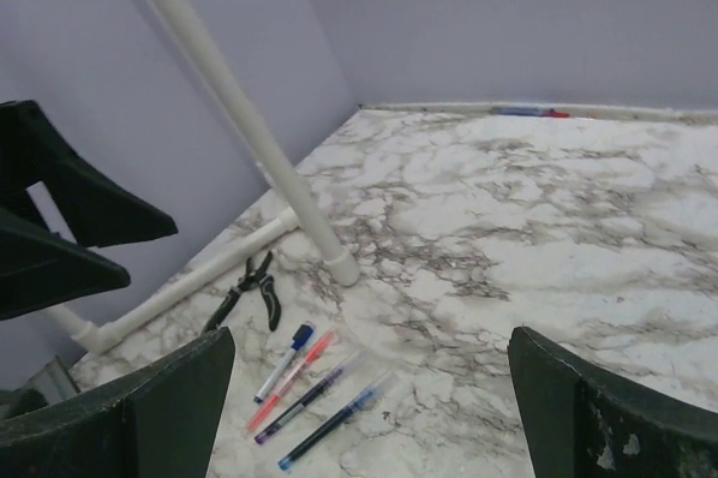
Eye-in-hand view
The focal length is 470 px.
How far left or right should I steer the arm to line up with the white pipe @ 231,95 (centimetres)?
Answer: left 13.5 centimetres
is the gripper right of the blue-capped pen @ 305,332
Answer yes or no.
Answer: yes
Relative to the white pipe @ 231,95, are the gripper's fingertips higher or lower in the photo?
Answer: lower
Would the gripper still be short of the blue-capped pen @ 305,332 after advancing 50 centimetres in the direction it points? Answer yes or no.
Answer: no
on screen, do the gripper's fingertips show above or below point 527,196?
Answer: below
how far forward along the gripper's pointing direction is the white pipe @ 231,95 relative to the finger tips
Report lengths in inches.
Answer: 12.5 inches
